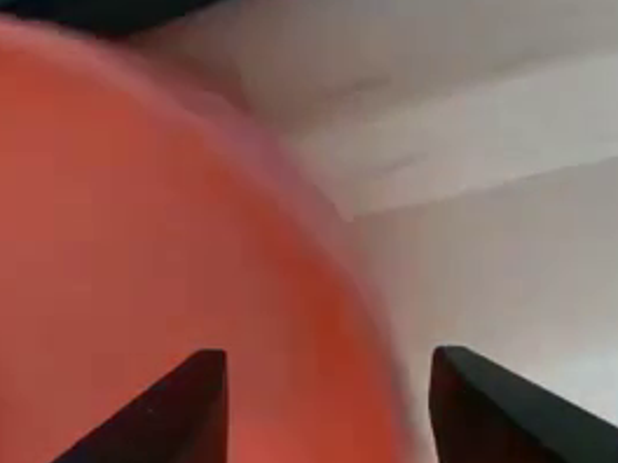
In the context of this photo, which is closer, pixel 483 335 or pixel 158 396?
pixel 158 396

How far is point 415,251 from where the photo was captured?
171 mm

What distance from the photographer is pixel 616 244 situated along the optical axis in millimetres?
161

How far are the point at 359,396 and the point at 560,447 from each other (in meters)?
0.093

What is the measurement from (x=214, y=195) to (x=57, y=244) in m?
0.043

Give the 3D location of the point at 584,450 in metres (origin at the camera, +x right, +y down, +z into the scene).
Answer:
(0.026, 0.021, 0.073)

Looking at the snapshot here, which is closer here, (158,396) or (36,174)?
(158,396)

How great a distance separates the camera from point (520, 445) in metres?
0.076

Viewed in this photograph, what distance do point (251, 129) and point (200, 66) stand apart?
0.78 inches

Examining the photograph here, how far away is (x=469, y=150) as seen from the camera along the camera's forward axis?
6.32 inches

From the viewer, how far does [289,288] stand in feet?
0.556

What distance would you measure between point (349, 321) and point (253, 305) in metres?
0.024

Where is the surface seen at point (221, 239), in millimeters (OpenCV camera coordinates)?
(-20, 2, 170)

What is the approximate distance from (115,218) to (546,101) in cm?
9.6

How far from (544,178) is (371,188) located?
0.116 ft

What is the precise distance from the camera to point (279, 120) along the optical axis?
0.166 metres

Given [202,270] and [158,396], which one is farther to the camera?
[202,270]

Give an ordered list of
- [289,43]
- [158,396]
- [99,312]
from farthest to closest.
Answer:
[99,312], [289,43], [158,396]

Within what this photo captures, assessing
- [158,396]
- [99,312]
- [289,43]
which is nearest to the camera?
[158,396]

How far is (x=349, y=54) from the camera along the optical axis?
158mm

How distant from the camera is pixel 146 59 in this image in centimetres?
16.1

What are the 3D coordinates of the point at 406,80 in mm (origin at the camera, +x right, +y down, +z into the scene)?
(19, -31, 158)

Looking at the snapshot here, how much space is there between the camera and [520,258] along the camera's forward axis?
0.545 ft
